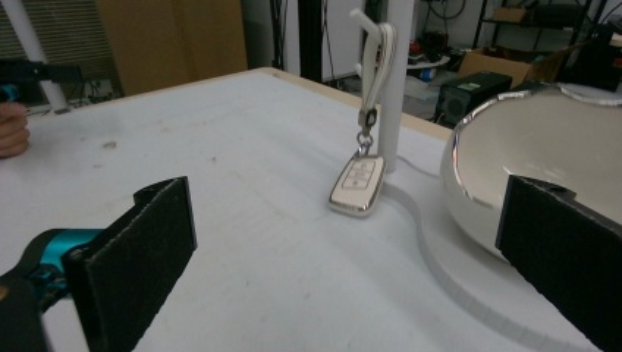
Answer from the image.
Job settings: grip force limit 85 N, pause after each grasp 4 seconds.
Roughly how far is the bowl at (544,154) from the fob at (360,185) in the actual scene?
Estimated: 150 millimeters.

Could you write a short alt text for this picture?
A key fob hangs by a strap from a white stand above a table, seen between two dark gripper jaws.

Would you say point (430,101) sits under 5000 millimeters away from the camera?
yes

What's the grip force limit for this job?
85 N

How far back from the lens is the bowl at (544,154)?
246 millimeters or so.

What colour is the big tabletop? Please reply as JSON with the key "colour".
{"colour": "white"}

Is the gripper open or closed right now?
The gripper is open, with its two jaws spread wide apart.

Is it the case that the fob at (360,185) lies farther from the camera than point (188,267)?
yes

